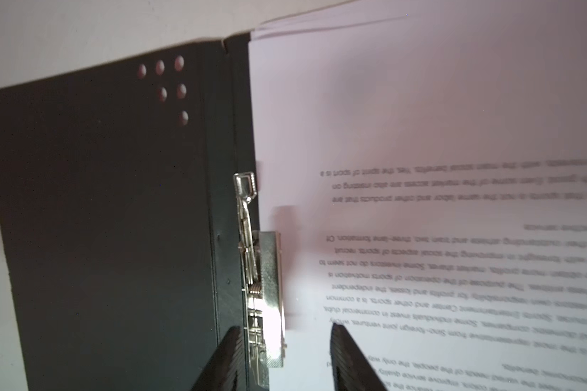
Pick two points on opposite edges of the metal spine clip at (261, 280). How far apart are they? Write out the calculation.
Actual size ≈ 12.9 cm
Edges: (254, 175), (268, 382)
Size in pixels = √((268 − 254)² + (382 − 175)²) = 207 px
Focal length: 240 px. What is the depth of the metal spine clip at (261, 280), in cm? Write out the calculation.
Depth = focal length × actual size ÷ size in pixels = 240 × 12.9 ÷ 207 = 15.0 cm
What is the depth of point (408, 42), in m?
0.112
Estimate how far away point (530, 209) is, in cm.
10.6
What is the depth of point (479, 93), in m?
0.106
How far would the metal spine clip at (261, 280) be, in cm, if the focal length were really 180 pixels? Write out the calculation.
Depth = focal length × actual size ÷ size in pixels = 180 × 12.9 ÷ 207 = 11.2 cm
